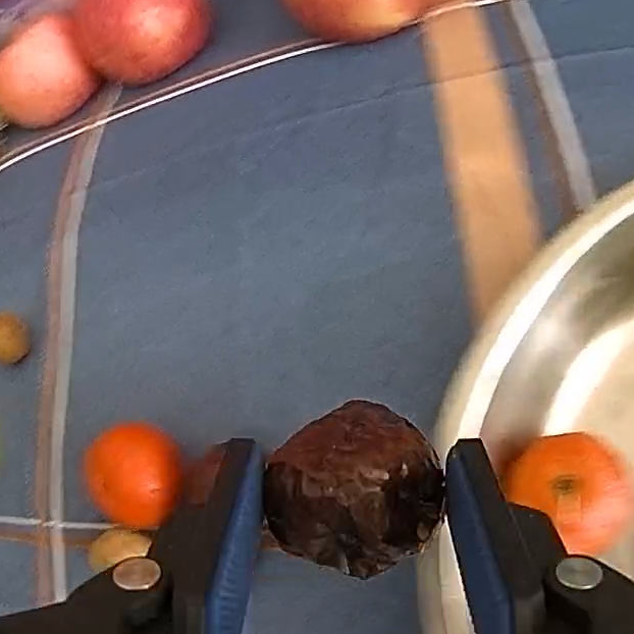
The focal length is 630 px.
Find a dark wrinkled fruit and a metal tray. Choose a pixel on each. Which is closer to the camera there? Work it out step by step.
Dark wrinkled fruit: at (354, 486), depth: about 10.9 cm
Metal tray: at (603, 358), depth: about 19.0 cm
Comparison: 10.9 < 19.0
Closer: dark wrinkled fruit
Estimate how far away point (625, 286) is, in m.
0.187
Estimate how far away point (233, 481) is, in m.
0.102
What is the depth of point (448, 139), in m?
0.239
